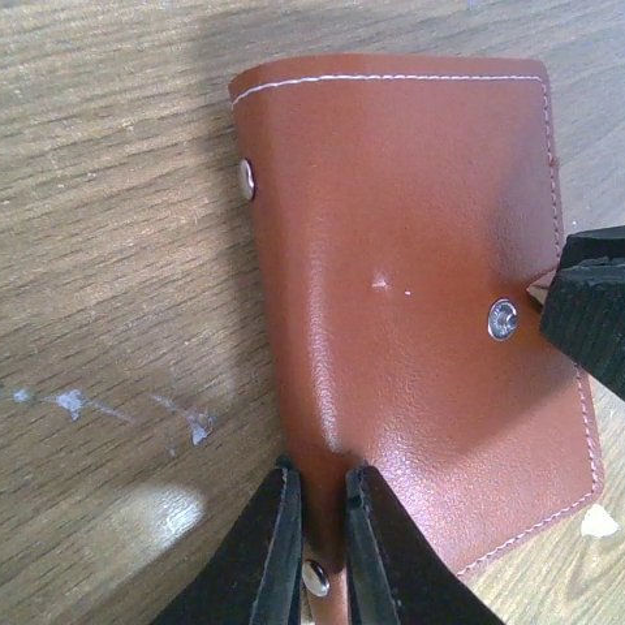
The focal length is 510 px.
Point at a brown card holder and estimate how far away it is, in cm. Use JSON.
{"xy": [406, 211], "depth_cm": 9.1}
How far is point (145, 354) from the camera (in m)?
0.08
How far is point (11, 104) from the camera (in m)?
0.07
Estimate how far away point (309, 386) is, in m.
0.09
